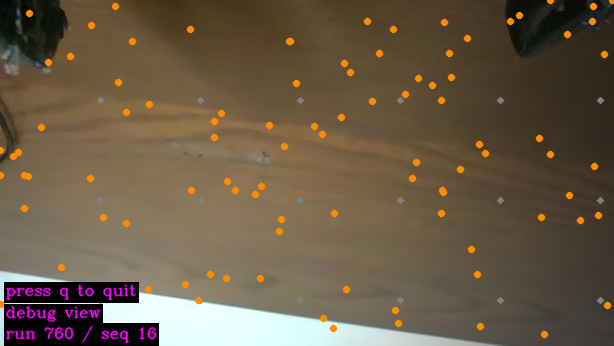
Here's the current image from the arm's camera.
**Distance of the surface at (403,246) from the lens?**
44.2 cm

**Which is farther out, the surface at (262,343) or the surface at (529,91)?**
the surface at (262,343)

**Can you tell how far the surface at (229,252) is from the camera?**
48.7 cm

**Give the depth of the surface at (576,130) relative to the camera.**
30.9 cm

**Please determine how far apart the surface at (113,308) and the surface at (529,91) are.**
54.2 cm

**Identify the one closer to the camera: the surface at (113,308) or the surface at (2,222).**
the surface at (2,222)

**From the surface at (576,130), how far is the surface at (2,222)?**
56.4 cm

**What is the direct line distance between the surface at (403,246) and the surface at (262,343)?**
25.0 cm

